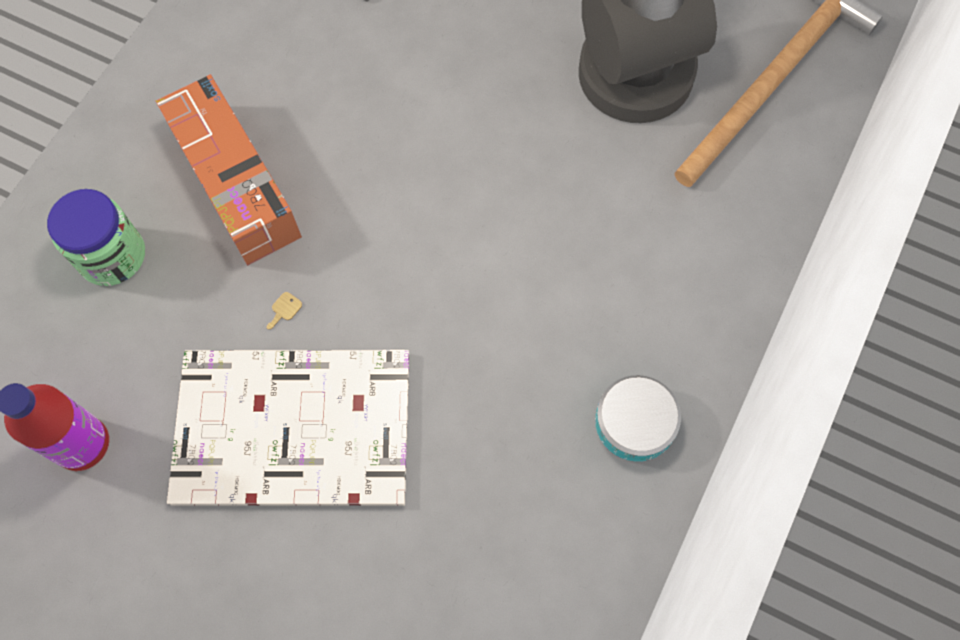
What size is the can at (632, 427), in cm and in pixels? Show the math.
Actual size ≈ 8.8 cm
Edge pixels: (618, 456), (656, 380)
Size in the image = √((656 - 618)² + (456 - 380)²) = 85 px
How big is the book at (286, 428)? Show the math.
Actual size ≈ 23.9 cm
Edge pixels: (176, 428), (406, 428)
Size in the image = 406 - 176 = 230 px
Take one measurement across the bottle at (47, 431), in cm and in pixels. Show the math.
Actual size ≈ 5.8 cm
Edge pixels: (36, 451), (67, 396)
Size in the image = √((67 - 36)² + (451 - 396)²) = 63 px
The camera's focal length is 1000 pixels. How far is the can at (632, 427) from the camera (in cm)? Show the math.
Depth = focal length × actual size / size in the image = 1000 × 8.8 / 85 = 103.5 cm
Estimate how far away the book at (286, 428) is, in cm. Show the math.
Depth = focal length × actual size / size in the image = 1000 × 23.9 / 230 = 103.9 cm
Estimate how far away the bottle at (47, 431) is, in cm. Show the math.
Depth = focal length × actual size / size in the image = 1000 × 5.8 / 63 = 92.1 cm
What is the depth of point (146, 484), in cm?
103.6
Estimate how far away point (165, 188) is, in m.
1.16
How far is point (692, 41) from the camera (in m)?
1.09
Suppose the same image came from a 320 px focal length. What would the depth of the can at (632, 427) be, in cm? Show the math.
Depth = focal length × actual size / size in the image = 320 × 8.8 / 85 = 33.1 cm
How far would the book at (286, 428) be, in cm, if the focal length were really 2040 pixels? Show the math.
Depth = focal length × actual size / size in the image = 2040 × 23.9 / 230 = 212.0 cm
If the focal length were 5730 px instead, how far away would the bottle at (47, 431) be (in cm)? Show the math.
Depth = focal length × actual size / size in the image = 5730 × 5.8 / 63 = 527.5 cm
